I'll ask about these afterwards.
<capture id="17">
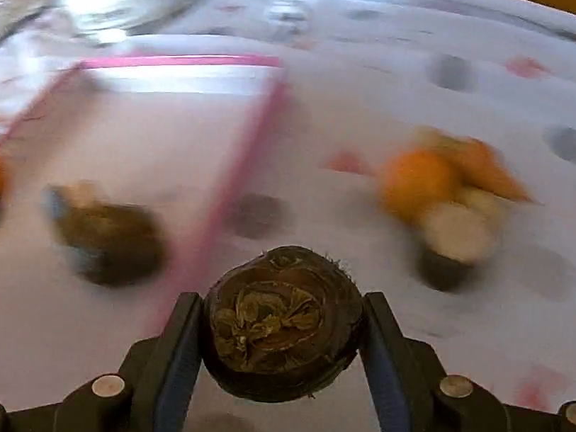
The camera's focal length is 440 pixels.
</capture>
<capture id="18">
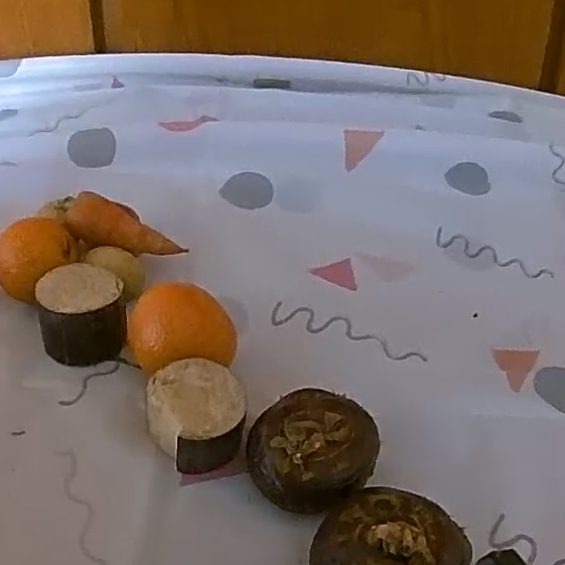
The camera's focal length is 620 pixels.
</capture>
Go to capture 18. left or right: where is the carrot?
Left.
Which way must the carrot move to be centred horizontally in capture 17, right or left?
Left.
